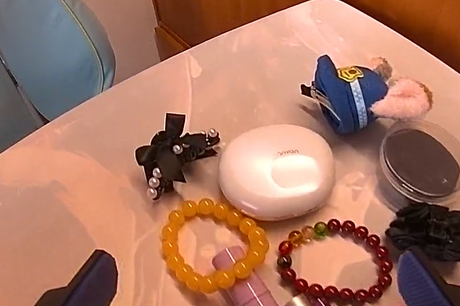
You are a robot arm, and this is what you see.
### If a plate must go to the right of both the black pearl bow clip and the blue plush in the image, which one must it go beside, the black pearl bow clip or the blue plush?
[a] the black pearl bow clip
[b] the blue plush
[b] the blue plush

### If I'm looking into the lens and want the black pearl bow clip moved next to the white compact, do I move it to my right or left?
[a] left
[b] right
[a] left

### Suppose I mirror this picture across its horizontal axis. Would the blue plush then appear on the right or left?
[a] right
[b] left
[a] right

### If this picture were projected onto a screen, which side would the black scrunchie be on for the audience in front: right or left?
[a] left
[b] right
[b] right

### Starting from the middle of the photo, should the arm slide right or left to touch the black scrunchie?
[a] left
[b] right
[b] right

